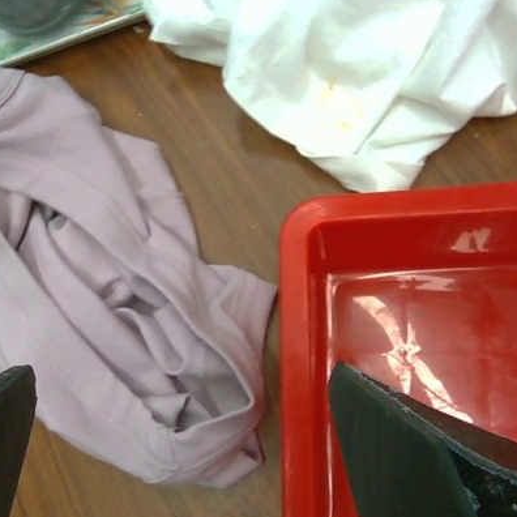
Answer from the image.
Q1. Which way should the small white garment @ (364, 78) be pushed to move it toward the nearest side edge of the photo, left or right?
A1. right

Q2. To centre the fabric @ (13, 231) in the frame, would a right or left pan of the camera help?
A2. left

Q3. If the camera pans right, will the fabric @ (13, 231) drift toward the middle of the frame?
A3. no

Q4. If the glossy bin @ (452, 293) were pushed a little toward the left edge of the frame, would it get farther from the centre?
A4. no

